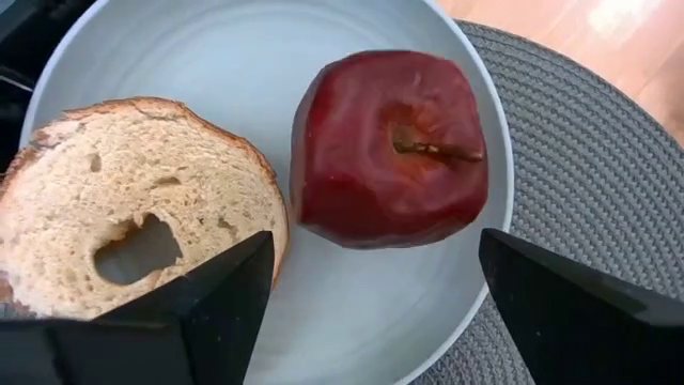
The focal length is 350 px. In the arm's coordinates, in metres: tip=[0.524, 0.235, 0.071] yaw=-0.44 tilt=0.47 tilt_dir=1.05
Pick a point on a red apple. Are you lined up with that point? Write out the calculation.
Red apple: pixel (388, 166)
Where the gripper would land: (357, 241)
Offset right in the image ≈ 0.001 m
Offset up in the image ≈ 0.023 m
Image right, in the arm's axes = (cos(yaw), sin(yaw)) = (cos(-0.44), sin(-0.44)) = (0.905, -0.426)
Image up, in the arm's axes = (-sin(yaw), cos(yaw)) = (0.426, 0.905)
Move = offset right · image right + offset up · image up = 0.001 · (0.905, -0.426) + 0.023 · (0.426, 0.905) = (0.011, 0.020) m
Goal = tip + move = (0.524, 0.235) + (0.011, 0.020) = (0.535, 0.255) m
Length of the move = √(0.011² + 0.020²) = 0.023 m
Lined up (within 0.02 m)? 0.023 ≥ 0.02, so no
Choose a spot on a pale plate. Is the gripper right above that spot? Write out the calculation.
Pale plate: pixel (371, 310)
Where the gripper would land: (357, 241)
Offset right in the image ≈ 0.006 m
Offset up in the image ≈ -0.031 m
Image right, in the arm's axes = (cos(yaw), sin(yaw)) = (cos(-0.44), sin(-0.44)) = (0.905, -0.426)
Image up, in the arm's axes = (-sin(yaw), cos(yaw)) = (0.426, 0.905)
Move = offset right · image right + offset up · image up = 0.006 · (0.905, -0.426) + (-0.031) · (0.426, 0.905) = (-0.008, -0.031) m
Goal = tip + move = (0.524, 0.235) + (-0.008, -0.031) = (0.516, 0.204) m
Length of the move = √((-0.008)² + (-0.031)²) = 0.032 m
Lined up (within 0.02 m)? 0.032 ≥ 0.02, so no
